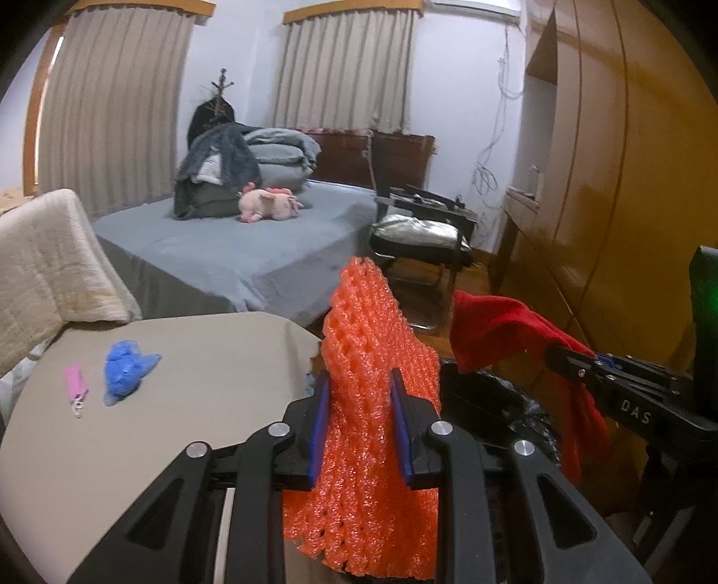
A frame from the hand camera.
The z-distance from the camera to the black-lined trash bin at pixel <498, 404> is 0.380 meters.
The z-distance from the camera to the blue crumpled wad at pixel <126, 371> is 0.287 meters.
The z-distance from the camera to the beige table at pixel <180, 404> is 0.303 meters.
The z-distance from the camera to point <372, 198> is 1.895 meters.
